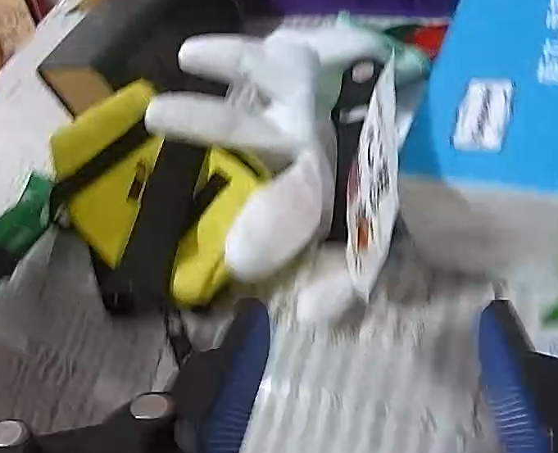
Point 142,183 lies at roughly 21.5cm from the camera.
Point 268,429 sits 17.0cm from the camera.
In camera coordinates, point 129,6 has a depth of 27.6cm.
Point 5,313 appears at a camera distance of 26.2cm.
